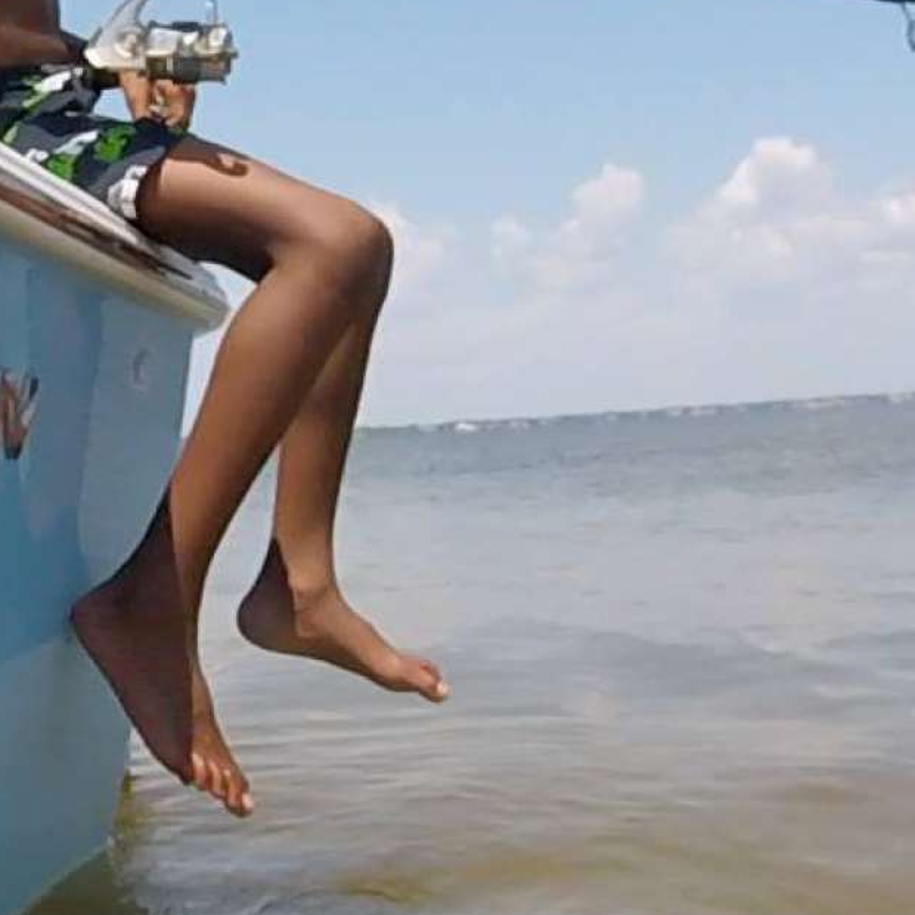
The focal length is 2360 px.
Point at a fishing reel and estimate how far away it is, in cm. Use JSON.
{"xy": [161, 43], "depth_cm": 196.6}
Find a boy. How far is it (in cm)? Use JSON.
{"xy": [151, 170], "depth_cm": 197.6}
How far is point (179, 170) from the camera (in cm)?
196.9
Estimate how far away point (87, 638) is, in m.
1.95
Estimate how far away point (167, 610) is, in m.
1.92
